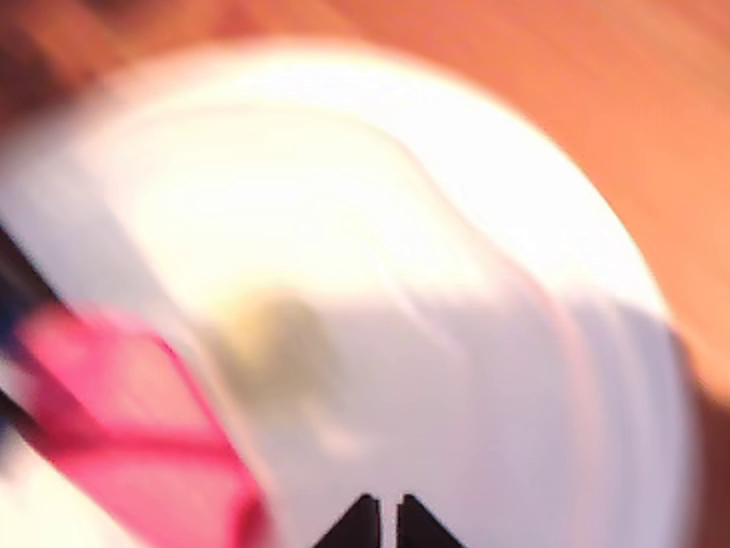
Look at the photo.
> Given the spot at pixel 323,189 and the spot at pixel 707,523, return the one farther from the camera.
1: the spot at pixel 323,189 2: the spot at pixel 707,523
1
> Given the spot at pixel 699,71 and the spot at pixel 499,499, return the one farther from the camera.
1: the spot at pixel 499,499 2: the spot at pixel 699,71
2
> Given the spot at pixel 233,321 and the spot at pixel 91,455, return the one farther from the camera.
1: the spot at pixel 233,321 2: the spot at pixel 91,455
1
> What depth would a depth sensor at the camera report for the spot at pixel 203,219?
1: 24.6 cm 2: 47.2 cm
1
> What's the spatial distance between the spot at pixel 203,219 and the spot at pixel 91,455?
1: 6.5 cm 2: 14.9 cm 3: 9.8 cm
3
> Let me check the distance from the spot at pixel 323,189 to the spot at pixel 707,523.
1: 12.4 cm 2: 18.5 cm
1
